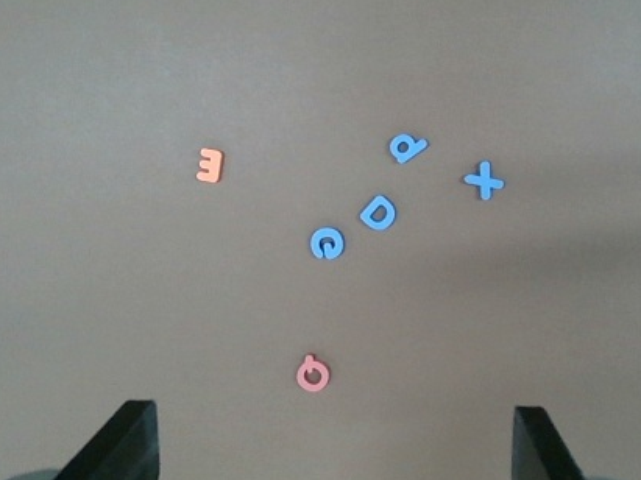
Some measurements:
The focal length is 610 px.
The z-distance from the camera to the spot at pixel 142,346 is 649 millimeters.
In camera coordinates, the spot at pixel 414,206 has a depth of 599 millimeters.
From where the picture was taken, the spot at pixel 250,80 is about 591 millimeters away.
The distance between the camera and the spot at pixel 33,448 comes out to 680 millimeters.
